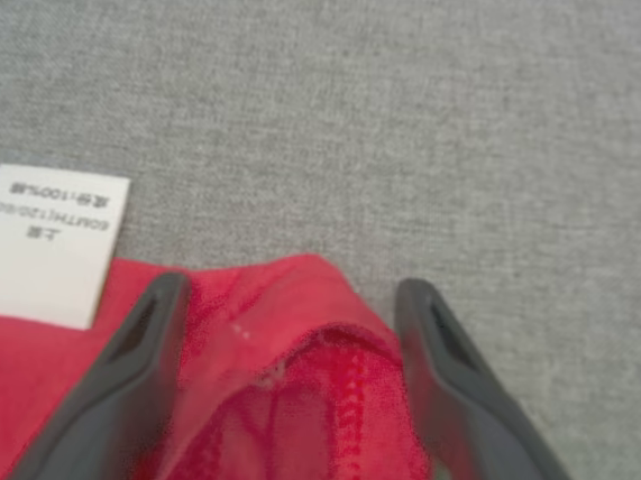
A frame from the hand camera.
How far would I have to move to get from the surface at (20, 448) to the care label at (36, 245) in a straight line? In centimetres, please. A rough figure will do. Format: JSON

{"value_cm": 4}

The surface at (83, 42) vs the surface at (465, 329): is the first one nearer the camera? Format: JSON

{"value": false}

What is the true 3D distance from the surface at (465, 329) to the surface at (470, 241)? In centimetres, please. A rough figure will do. Format: JSON

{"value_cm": 2}

What is the depth value of the surface at (20, 448)? In centimetres, please. A rough figure will do. Format: JSON

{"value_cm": 8}

